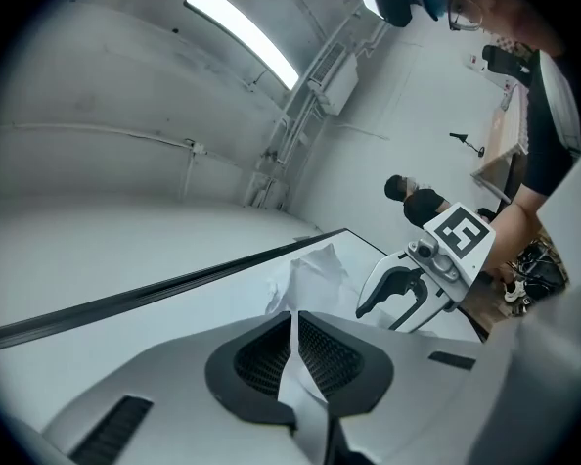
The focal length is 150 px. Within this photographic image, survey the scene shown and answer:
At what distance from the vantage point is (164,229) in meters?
0.753

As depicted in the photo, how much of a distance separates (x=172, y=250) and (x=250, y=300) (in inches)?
29.85

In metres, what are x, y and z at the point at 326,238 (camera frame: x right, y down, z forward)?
(0.117, 0.019, 0.476)

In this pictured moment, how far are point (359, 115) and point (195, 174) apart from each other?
2.560 m

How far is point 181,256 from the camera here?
0.652 meters

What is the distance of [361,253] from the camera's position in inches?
19.93

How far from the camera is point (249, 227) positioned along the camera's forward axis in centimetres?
136.8

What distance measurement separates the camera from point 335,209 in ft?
7.497

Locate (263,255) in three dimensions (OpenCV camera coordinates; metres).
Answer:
(-0.047, 0.039, 0.253)

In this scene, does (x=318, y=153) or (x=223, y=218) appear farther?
(x=318, y=153)

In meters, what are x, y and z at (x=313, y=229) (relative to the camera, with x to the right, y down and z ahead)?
(0.370, -0.048, 2.355)

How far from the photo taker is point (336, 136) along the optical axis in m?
2.162

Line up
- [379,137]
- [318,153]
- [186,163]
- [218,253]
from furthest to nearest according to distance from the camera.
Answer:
1. [318,153]
2. [379,137]
3. [186,163]
4. [218,253]

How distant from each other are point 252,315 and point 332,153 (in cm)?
262.0

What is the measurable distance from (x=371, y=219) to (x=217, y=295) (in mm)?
2272

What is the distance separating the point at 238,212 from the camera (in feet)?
5.157

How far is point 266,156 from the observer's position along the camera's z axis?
62.03 inches

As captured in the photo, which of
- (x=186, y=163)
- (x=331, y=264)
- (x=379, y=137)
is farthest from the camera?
(x=379, y=137)

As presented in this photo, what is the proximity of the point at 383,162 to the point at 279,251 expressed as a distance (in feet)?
7.741

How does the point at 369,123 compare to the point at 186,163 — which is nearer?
the point at 186,163

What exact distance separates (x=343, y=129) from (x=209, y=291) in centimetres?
280.2

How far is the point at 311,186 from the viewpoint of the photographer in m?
2.459

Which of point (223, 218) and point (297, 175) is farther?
point (297, 175)
